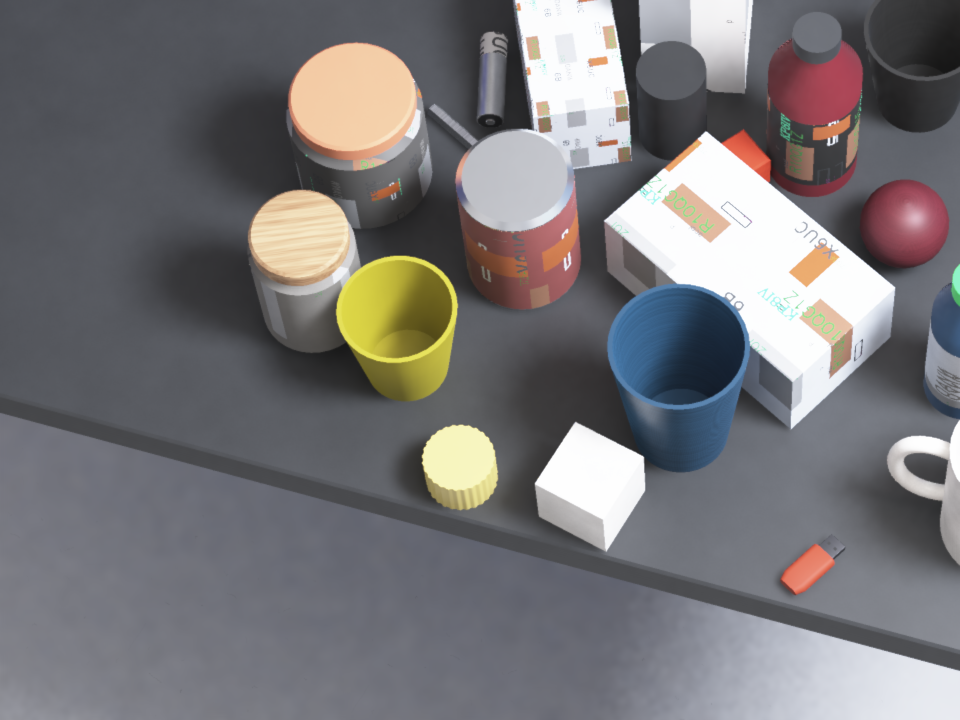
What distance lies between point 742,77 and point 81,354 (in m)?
0.470

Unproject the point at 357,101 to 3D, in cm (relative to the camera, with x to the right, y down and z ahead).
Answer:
(-7.8, -16.4, 204.0)

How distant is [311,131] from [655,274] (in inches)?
9.26

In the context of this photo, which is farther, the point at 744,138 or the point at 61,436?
the point at 61,436

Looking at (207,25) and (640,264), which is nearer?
(640,264)

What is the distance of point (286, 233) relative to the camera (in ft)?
6.548

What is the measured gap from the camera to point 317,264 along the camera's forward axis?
1984 mm

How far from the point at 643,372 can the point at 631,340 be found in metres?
0.043

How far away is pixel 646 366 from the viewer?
2.004m

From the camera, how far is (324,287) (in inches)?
78.67

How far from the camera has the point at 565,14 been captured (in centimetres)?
209.3

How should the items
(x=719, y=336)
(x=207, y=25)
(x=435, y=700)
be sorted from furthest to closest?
(x=435, y=700)
(x=207, y=25)
(x=719, y=336)

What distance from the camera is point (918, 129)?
211.3 cm

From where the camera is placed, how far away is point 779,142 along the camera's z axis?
6.758ft

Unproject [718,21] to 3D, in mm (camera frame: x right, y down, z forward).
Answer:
(153, -218, 2067)

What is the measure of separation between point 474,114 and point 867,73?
263 millimetres

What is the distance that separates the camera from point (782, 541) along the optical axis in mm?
1989
